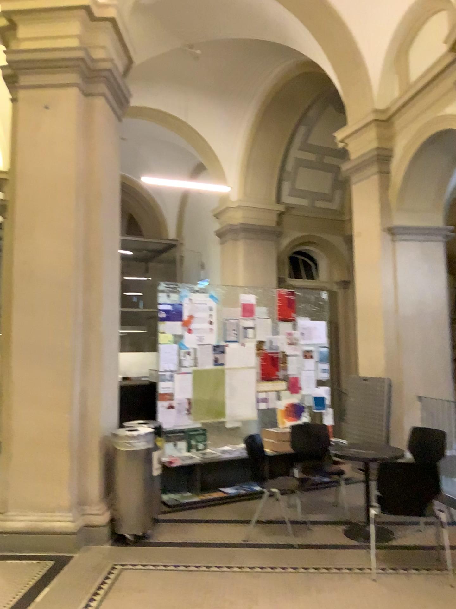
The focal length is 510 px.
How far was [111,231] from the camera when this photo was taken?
4.88 meters

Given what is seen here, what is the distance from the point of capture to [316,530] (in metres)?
4.36

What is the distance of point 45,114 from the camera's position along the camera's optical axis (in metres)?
4.52

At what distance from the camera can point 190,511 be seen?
15.9ft

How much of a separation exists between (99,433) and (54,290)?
1.34 m

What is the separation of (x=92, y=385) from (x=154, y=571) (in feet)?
5.26

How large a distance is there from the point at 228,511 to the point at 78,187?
331cm

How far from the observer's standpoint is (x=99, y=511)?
14.4 feet

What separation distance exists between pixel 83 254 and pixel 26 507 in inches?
85.5

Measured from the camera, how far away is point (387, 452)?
4.25 metres

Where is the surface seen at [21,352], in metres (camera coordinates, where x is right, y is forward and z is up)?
(-1.77, 4.32, -0.42)

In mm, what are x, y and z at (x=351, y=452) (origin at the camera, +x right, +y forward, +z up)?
(1040, 4293, -1265)

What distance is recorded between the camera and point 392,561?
3832 mm

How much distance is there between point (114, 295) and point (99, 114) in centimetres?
171

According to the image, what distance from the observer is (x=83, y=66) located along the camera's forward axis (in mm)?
4586

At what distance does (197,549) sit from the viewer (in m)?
4.07

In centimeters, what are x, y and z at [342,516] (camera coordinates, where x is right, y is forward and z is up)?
(103, 462, -195)

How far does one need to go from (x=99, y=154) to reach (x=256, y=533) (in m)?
3.68
